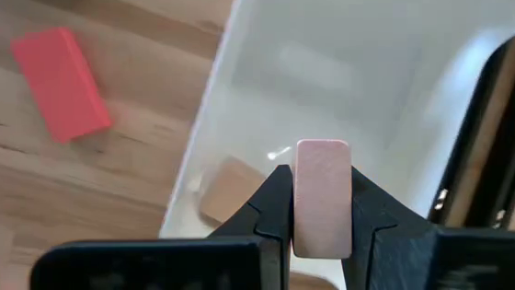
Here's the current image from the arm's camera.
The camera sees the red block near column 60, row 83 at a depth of 17 cm.
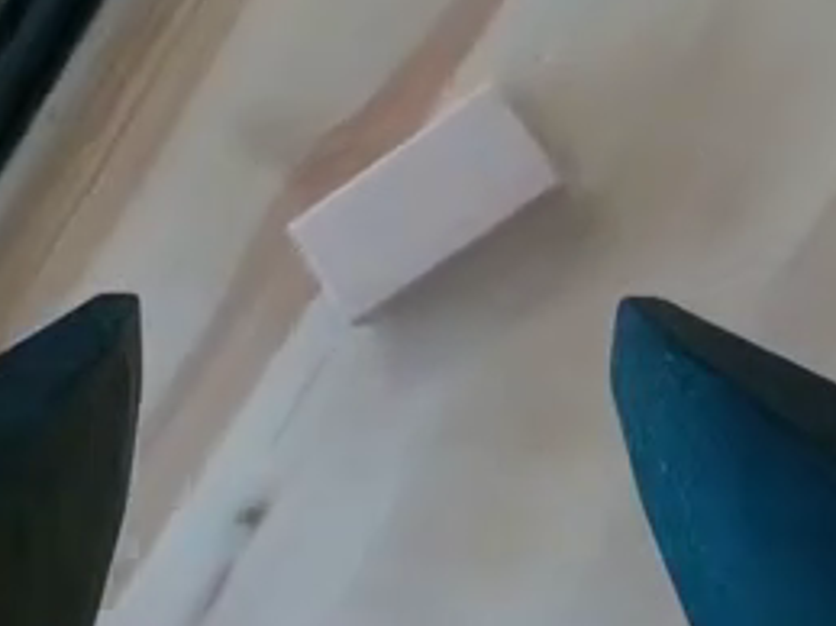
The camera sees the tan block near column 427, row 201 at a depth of 25 cm.
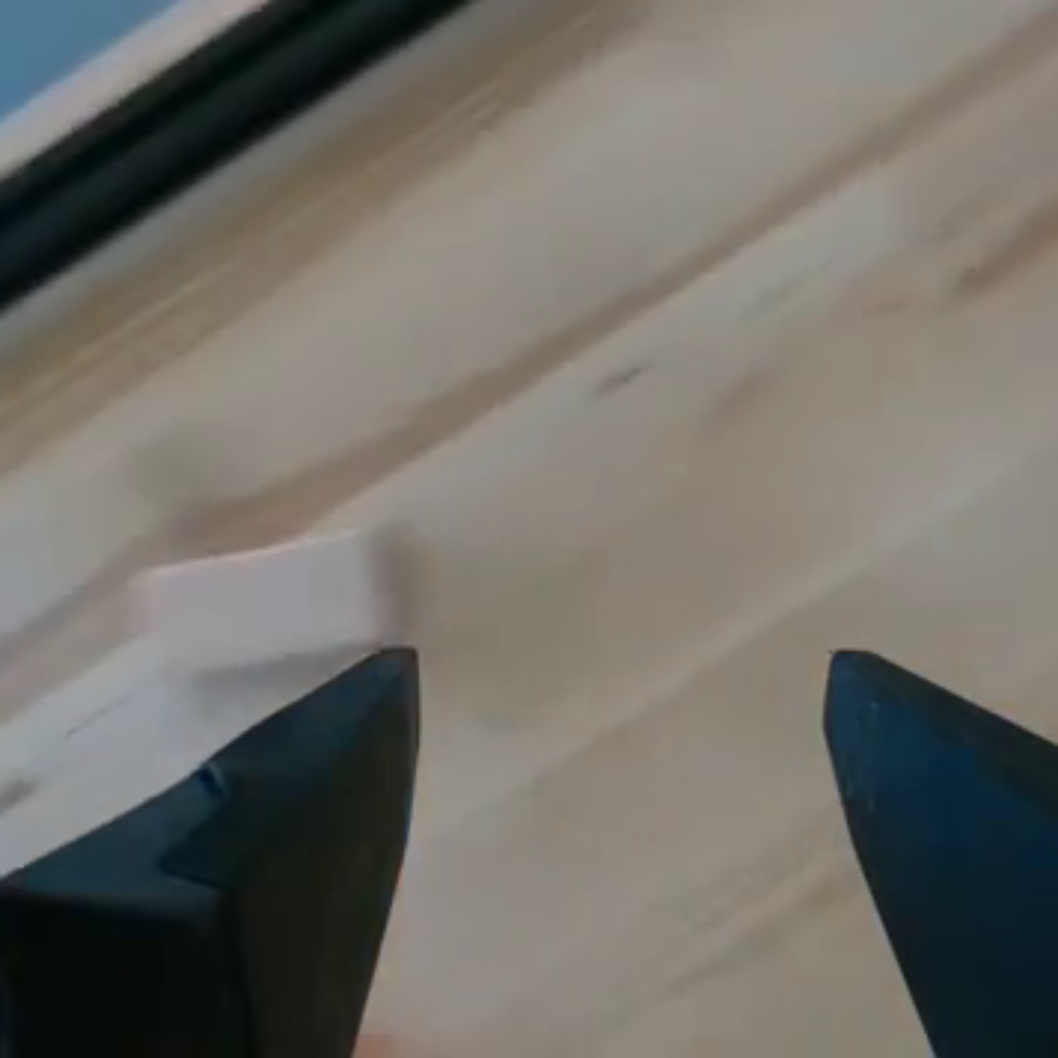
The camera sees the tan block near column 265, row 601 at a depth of 25 cm.
